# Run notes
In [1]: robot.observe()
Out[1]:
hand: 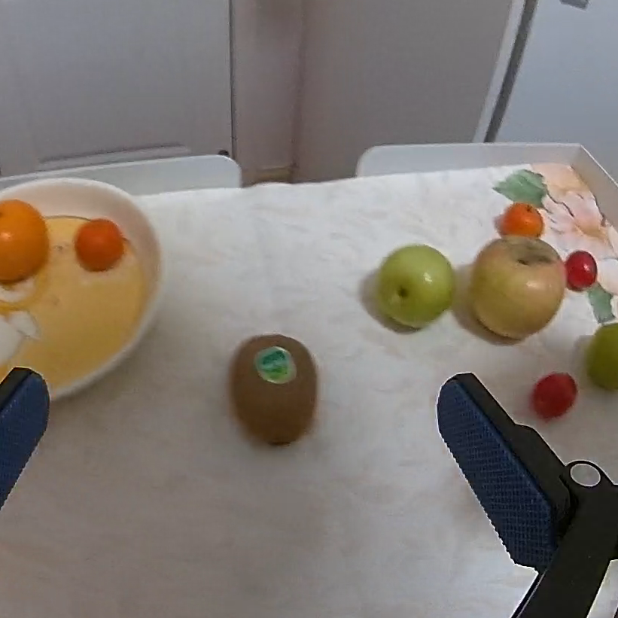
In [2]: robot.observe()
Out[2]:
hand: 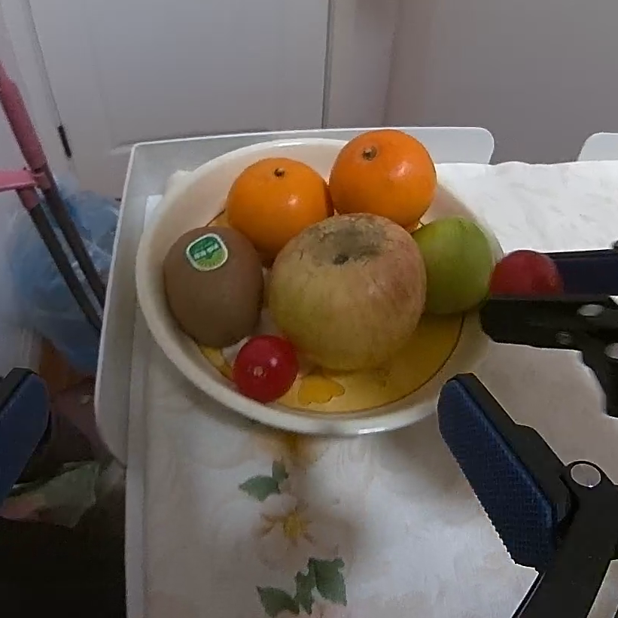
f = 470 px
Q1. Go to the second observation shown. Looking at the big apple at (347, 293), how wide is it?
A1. 0.070 metres

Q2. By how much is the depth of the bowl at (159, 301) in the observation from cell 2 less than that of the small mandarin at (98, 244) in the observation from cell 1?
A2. 0.090 metres

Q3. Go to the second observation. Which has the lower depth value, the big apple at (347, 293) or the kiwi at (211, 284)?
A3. The big apple

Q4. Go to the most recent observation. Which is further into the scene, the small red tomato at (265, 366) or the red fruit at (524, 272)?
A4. The small red tomato

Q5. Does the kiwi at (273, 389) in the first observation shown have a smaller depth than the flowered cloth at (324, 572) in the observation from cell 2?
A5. Nope

